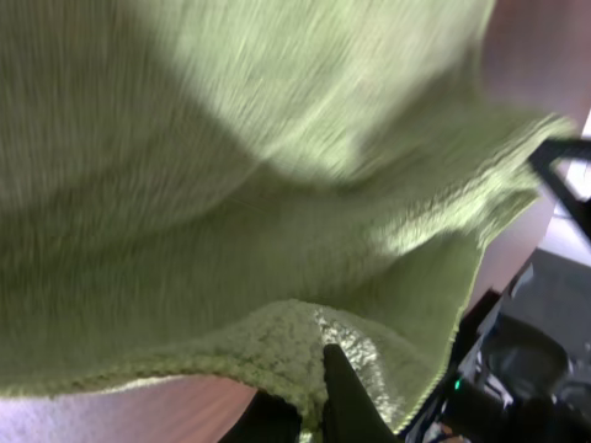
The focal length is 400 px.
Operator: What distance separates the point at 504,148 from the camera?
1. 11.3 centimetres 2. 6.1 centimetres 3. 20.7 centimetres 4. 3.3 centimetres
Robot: 3. 20.7 centimetres
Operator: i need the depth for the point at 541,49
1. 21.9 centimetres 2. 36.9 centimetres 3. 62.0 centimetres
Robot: 2. 36.9 centimetres
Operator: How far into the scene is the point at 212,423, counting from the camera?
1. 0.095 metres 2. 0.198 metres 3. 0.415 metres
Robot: 2. 0.198 metres
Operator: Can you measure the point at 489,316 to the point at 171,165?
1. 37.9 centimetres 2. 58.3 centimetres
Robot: 2. 58.3 centimetres
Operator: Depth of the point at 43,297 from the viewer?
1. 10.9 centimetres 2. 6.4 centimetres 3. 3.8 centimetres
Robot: 1. 10.9 centimetres
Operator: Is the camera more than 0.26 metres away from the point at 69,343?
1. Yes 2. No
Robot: 2. No
